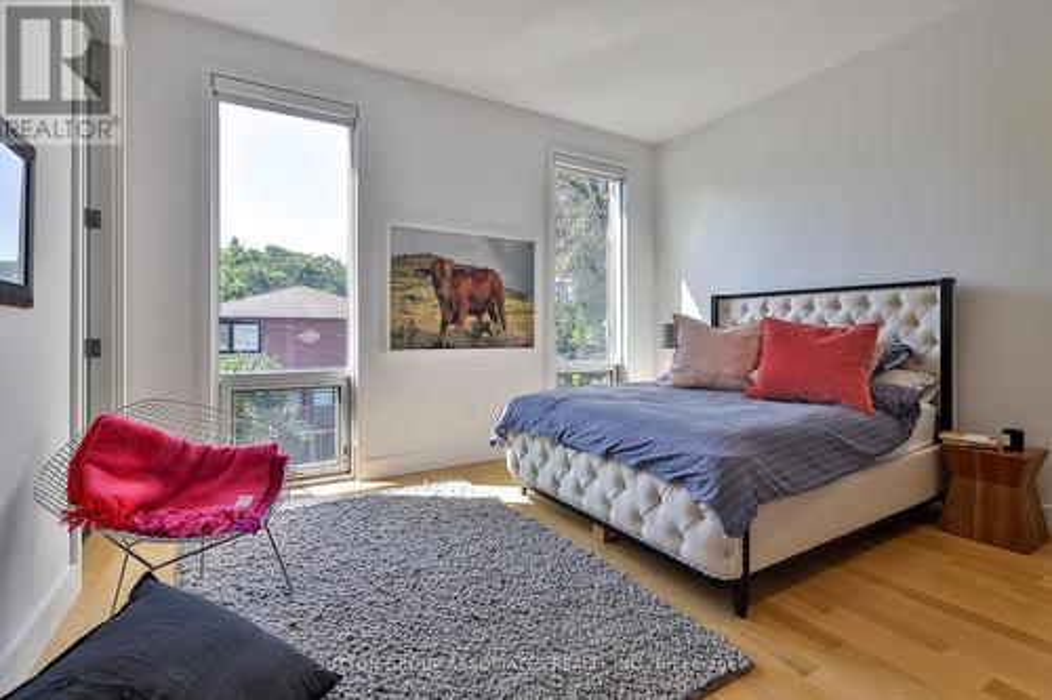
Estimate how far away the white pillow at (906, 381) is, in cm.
288.7
